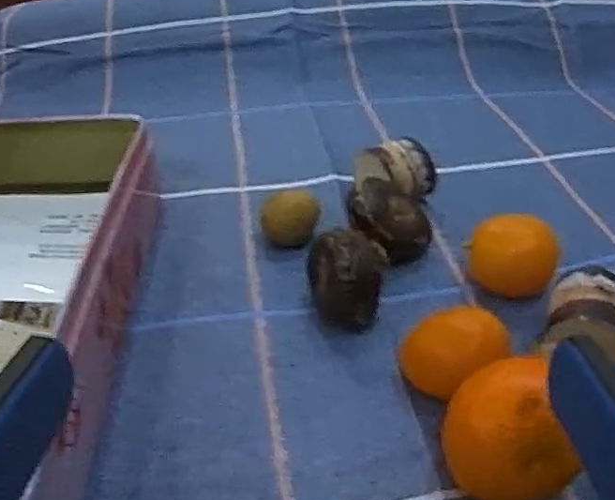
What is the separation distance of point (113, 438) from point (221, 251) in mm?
106

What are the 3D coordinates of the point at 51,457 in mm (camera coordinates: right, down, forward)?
(-72, 61, 144)

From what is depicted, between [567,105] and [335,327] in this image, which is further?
[567,105]

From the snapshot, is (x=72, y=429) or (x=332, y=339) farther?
(x=332, y=339)

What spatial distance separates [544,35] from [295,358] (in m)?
0.357

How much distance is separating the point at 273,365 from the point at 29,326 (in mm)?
104

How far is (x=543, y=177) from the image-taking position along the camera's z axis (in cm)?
30.9

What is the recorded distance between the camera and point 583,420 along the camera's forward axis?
9.5cm

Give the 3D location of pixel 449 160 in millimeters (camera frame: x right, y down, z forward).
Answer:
(83, -51, 324)

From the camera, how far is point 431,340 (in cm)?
18.9

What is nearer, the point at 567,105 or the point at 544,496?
the point at 544,496

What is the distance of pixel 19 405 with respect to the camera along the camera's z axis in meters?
0.087

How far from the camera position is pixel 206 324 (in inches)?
8.96

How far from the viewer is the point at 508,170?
1.035 feet

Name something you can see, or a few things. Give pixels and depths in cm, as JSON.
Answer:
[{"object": "largest", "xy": [508, 431], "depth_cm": 14.4}, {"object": "open pink tin", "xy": [126, 195], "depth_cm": 22.9}]

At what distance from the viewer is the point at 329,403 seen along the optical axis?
0.197 metres

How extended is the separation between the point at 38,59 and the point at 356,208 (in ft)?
0.975

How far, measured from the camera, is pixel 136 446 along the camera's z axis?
18.2 centimetres
